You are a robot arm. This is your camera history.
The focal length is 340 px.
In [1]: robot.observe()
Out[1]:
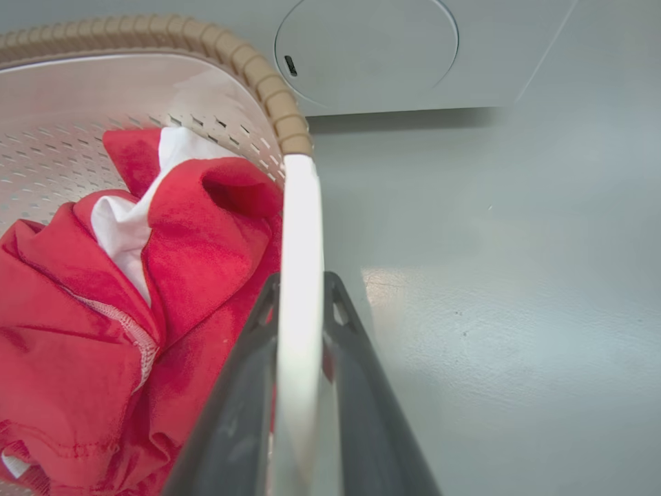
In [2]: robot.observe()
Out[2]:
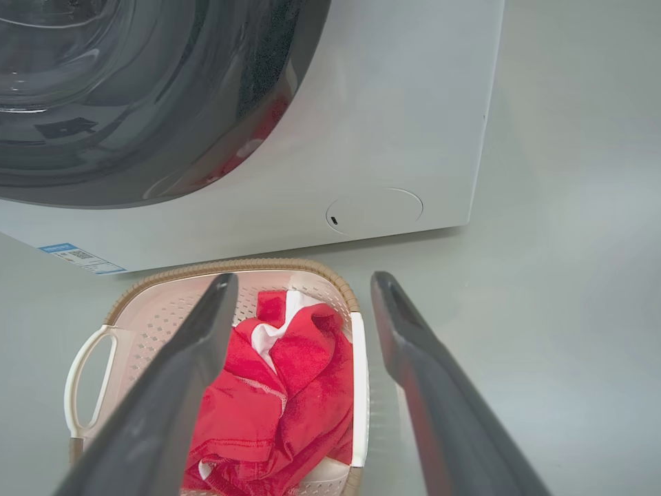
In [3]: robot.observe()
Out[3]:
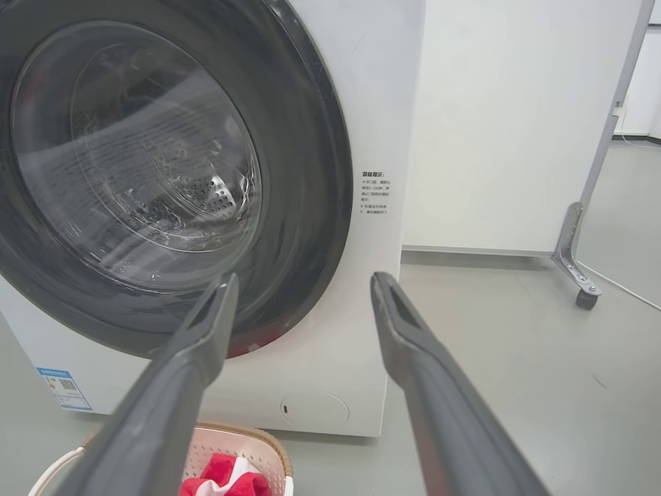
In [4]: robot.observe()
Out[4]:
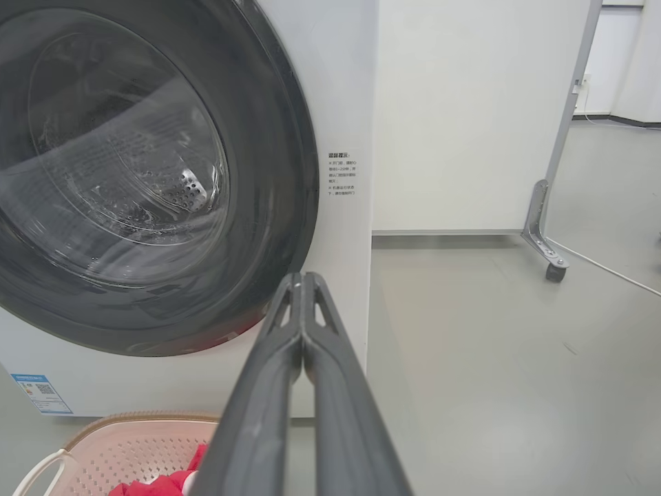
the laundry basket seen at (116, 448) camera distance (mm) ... 451
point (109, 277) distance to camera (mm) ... 444
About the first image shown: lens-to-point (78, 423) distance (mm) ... 132
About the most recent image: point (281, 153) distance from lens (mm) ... 346
